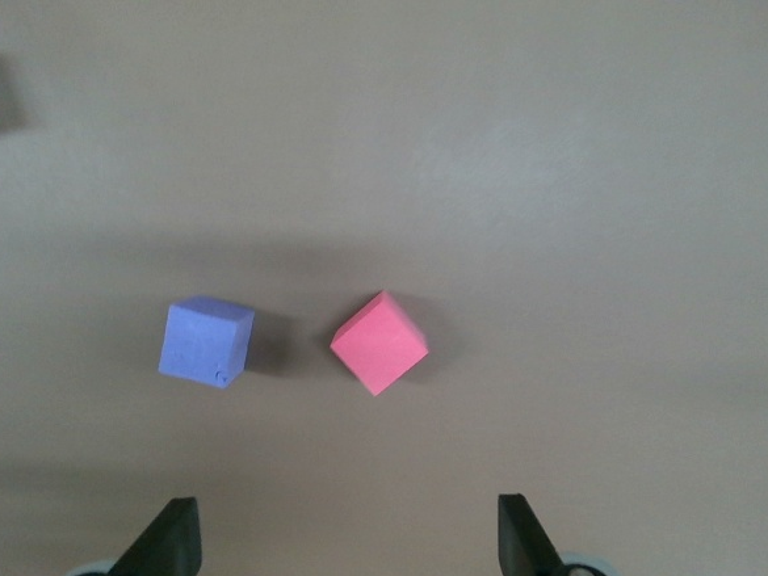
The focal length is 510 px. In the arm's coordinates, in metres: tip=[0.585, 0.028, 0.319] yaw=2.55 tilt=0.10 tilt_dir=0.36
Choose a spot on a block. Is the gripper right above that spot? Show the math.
Block: at (378, 344)
Going straight down, the gripper lands at: (385, 326)
Error right in the image ≈ -0.006 m
Error up in the image ≈ -0.015 m
Image right, in the arm's axes = (cos(yaw), sin(yaw)) = (cos(2.55), sin(2.55)) = (-0.830, 0.558)
Image up, in the arm's axes = (-sin(yaw), cos(yaw)) = (-0.558, -0.830)
Move = error right * image right + error up * image up = -0.006 * (-0.830, 0.558) + (-0.015) * (-0.558, -0.830) = (0.013, 0.009) m
New position = tip + move = (0.585, 0.028) + (0.013, 0.009) = (0.598, 0.037) m
Length of the move = sqrt(0.013^2 + 0.009^2) = 0.016 m
Lined up (within 0.02 m)? 0.016 < 0.02, so yes
